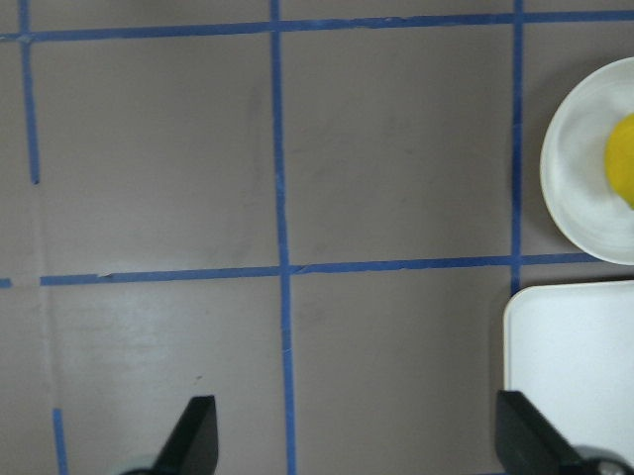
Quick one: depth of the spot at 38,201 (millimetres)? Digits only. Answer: 462
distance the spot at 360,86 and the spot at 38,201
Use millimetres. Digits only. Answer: 341
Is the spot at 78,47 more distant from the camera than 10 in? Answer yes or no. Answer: yes
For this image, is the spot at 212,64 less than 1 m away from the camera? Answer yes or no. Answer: yes
